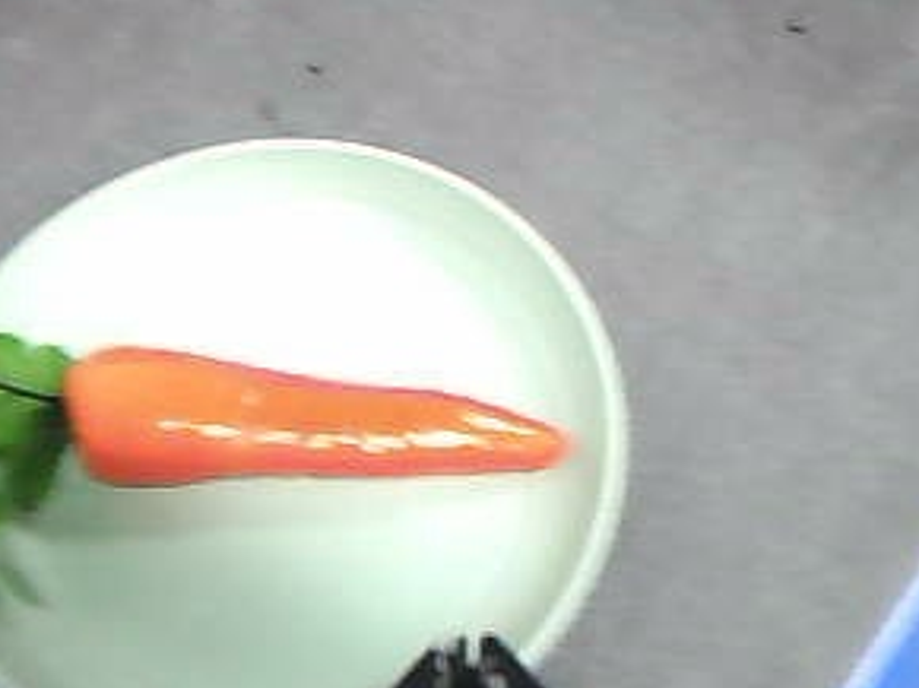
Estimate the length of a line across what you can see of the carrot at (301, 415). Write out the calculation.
Actual size: about 12.5 cm
Edge pixels: (64, 415), (518, 415)
Apparent size = 518 - 64 = 454 px
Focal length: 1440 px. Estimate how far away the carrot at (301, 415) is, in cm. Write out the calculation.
Depth = focal length * actual size / apparent size = 1440 * 12.5 / 454 = 39.6 cm
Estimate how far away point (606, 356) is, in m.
0.396
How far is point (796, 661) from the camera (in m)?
0.392
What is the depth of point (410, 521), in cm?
40.8
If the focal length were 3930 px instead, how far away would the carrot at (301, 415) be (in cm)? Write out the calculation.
Depth = focal length * actual size / apparent size = 3930 * 12.5 / 454 = 108.2 cm
